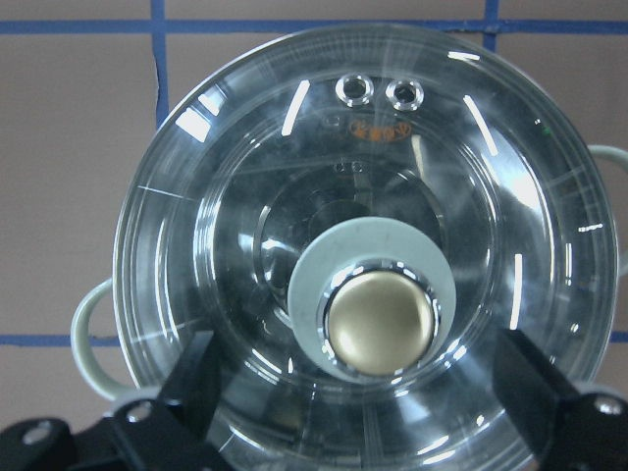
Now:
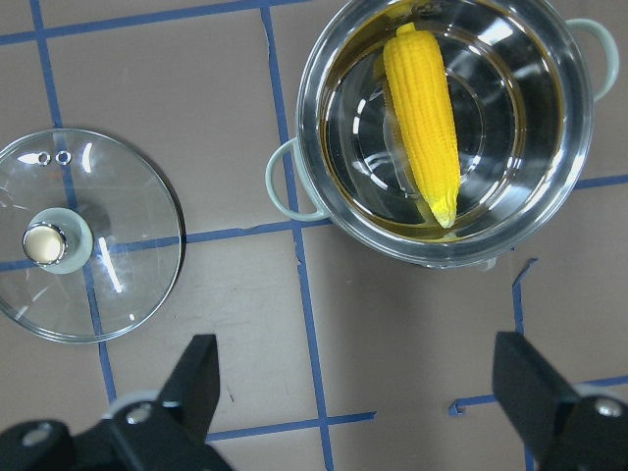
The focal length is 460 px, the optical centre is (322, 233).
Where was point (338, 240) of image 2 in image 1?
hidden
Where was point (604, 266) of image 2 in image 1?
hidden
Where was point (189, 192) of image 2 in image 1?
[31, 276]
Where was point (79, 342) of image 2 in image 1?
out of view
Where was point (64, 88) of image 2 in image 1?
out of view
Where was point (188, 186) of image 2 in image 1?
[30, 268]
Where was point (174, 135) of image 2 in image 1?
[15, 196]
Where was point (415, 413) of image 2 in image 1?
out of view
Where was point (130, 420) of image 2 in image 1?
on the gripper
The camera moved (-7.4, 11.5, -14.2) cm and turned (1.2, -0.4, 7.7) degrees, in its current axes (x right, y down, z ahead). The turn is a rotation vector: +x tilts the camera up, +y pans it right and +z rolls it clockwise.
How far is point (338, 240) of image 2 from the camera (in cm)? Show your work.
In image 1: hidden, so can't triangulate
Depth ≈ 50.9 cm
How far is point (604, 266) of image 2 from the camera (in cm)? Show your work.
In image 1: hidden, so can't triangulate
Depth ≈ 51.8 cm
